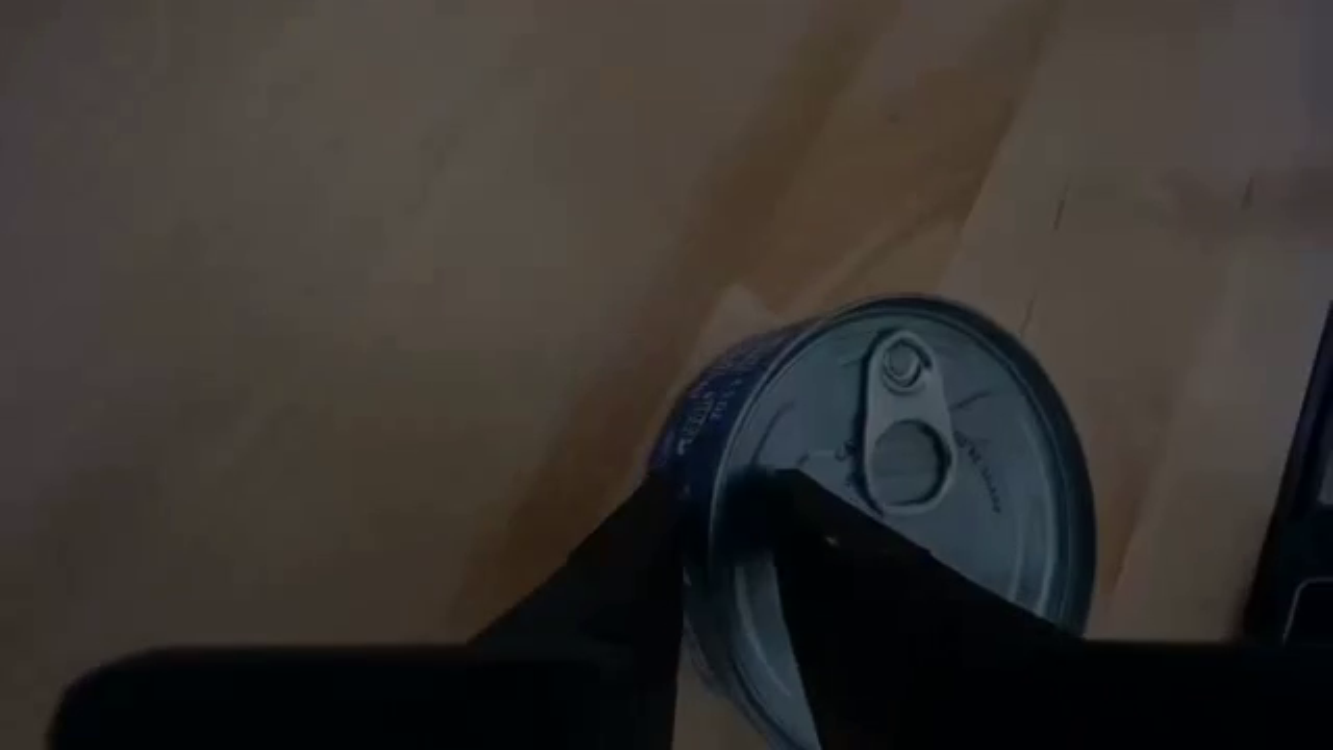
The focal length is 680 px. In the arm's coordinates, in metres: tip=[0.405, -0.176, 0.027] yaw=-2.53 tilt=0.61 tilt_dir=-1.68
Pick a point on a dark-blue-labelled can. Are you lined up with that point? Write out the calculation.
Dark-blue-labelled can: at (915, 480)
Going straight down, the gripper lands at: (675, 491)
Error right in the picture ≈ 0.029 m
Error up in the picture ≈ 0.003 m
Picture right, in the arm's axes = (cos(yaw), sin(yaw)) = (cos(-2.53), sin(-2.53)) = (-0.819, -0.574)
Picture up, in the arm's axes = (-sin(yaw), cos(yaw)) = (0.574, -0.819)
Move = error right × picture right + error up × picture up = 0.029 × (-0.819, -0.574) + 0.003 × (0.574, -0.819) = (-0.022, -0.019) m
Target = tip + move = (0.405, -0.176) + (-0.022, -0.019) = (0.383, -0.195) m
Distance to move = √((-0.022)² + (-0.019)²) = 0.029 m
Lined up (within 0.02 m)? 0.029 ≥ 0.02, so no
